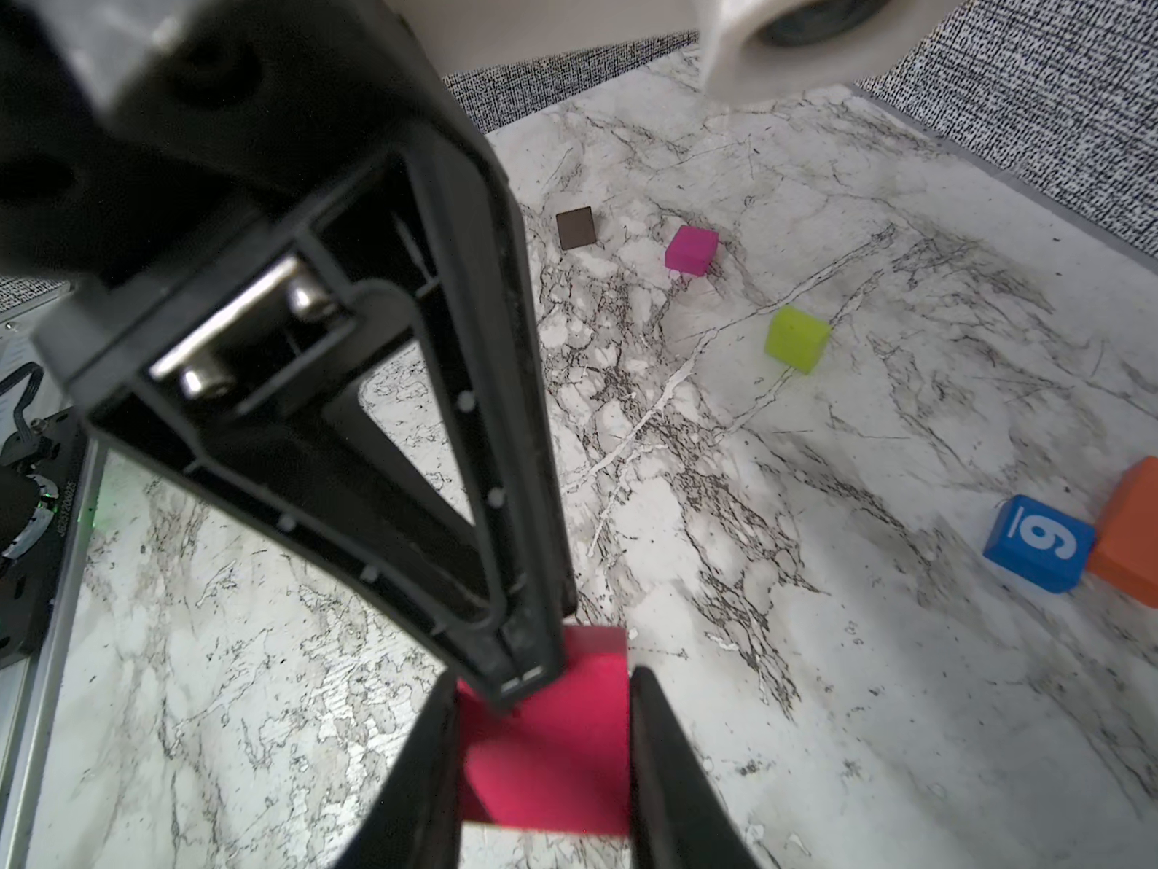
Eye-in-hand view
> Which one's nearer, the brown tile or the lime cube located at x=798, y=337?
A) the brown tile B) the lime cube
B) the lime cube
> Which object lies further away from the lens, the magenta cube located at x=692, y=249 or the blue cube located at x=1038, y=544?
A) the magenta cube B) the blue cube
A) the magenta cube
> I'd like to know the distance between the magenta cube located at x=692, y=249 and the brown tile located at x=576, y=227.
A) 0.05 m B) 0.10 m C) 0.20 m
B) 0.10 m
